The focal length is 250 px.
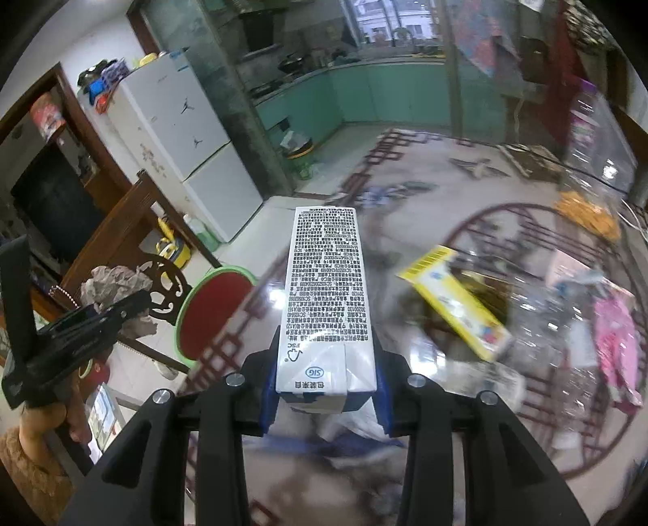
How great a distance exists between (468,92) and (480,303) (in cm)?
97.9

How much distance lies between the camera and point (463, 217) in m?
0.345

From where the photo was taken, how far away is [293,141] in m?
1.768

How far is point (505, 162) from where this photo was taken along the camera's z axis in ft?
1.301

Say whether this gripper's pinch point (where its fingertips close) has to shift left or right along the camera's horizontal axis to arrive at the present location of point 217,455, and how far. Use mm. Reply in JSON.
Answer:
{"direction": "left", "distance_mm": 28}

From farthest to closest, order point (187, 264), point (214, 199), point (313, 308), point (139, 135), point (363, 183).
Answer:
1. point (187, 264)
2. point (214, 199)
3. point (139, 135)
4. point (363, 183)
5. point (313, 308)

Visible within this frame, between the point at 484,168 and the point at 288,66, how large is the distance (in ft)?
8.225

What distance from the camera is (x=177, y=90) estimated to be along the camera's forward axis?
0.993 metres

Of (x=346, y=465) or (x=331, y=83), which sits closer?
(x=346, y=465)

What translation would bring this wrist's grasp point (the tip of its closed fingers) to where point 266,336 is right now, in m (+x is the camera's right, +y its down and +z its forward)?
(-0.080, 0.049, 0.194)

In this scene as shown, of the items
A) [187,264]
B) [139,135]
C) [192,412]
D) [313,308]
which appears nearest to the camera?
[192,412]

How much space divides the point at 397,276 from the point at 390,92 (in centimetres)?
246.6

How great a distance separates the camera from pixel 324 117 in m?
2.206

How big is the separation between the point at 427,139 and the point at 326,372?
0.618 metres

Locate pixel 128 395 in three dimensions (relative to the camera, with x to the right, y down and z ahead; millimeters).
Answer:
(-1377, 865, 1175)

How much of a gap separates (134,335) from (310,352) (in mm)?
191

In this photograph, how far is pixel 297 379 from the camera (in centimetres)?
8.3

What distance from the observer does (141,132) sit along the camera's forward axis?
1.009 metres

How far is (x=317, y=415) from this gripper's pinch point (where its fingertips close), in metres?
0.165

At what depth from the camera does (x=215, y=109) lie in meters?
1.377

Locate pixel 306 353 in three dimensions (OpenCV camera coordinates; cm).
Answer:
(-0.7, 3.0, 9.1)

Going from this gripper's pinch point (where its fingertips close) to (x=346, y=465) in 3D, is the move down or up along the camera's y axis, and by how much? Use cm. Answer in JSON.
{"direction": "down", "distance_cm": 16.3}

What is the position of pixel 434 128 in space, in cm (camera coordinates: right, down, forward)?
(108.5, -142.9, 198.0)

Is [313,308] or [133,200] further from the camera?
[133,200]

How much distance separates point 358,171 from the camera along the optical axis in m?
0.497

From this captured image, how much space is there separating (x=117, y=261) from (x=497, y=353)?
74.5cm

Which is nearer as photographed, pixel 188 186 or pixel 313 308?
pixel 313 308
